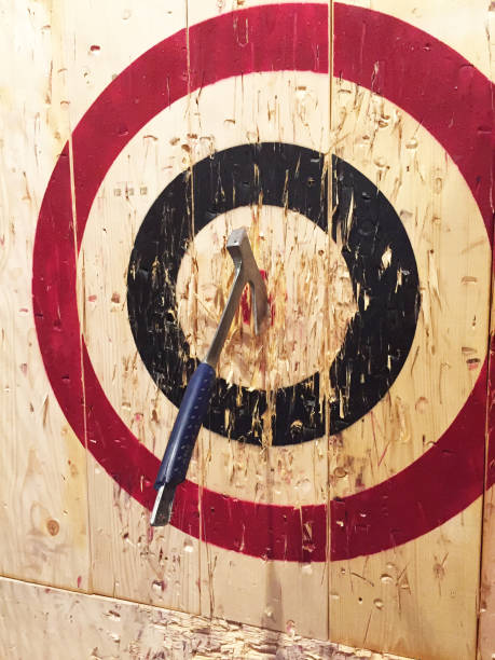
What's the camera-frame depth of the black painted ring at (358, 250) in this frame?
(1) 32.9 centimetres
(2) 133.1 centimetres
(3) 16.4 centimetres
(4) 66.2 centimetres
(2) 133.1 centimetres
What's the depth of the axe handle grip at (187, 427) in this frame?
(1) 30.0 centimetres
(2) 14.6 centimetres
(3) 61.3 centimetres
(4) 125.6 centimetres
(4) 125.6 centimetres
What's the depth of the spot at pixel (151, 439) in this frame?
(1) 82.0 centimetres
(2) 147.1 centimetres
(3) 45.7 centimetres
(2) 147.1 centimetres
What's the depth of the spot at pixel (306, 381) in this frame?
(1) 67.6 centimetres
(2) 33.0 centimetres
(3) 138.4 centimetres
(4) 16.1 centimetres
(3) 138.4 centimetres
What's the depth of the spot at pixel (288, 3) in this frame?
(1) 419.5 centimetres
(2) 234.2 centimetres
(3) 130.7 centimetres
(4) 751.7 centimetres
(3) 130.7 centimetres
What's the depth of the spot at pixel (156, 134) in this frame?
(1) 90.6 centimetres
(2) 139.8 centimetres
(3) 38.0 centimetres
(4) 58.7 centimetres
(2) 139.8 centimetres
